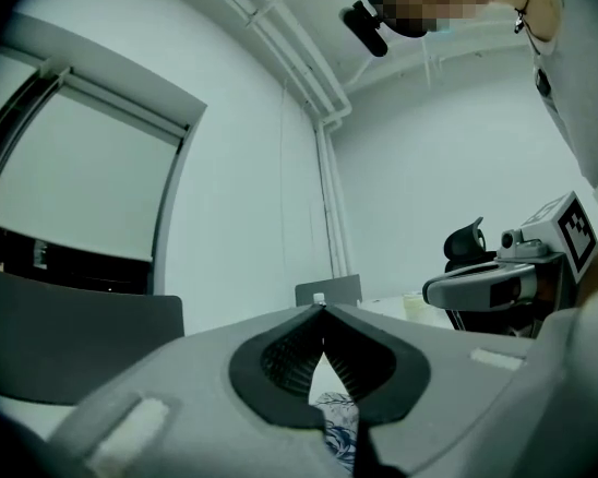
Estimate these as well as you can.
How far away from the viewer does point column 242, row 278 sit?
a) 61 centimetres
b) 244 centimetres
c) 122 centimetres
Answer: a
Not the pixel distance, the real one: how far is point column 420, row 312 from point column 242, row 278?
a) 61 centimetres
b) 265 centimetres
c) 127 centimetres
Answer: a
I'd like the distance from the camera to point column 259, row 98.
a) 85 centimetres
b) 145 centimetres
Answer: a
I'm trying to tell which is farther from the camera, point column 445, row 215 or point column 420, row 312.
a) point column 420, row 312
b) point column 445, row 215
Answer: b
I want to know how far point column 406, row 157 is from the camera.
a) 63 centimetres
b) 116 centimetres
Answer: b
How far is point column 430, row 124 from where the picture was taken?
a) 187 centimetres
b) 337 centimetres
c) 607 centimetres
d) 104 centimetres
Answer: d
Find the distance between point column 379, row 281 and the camera.
a) 66 centimetres
b) 21 centimetres
c) 119 centimetres
d) 37 centimetres
Answer: c
What's the length of the vector from point column 445, row 215 to point column 259, row 98?
a) 86 centimetres
b) 156 centimetres
Answer: b
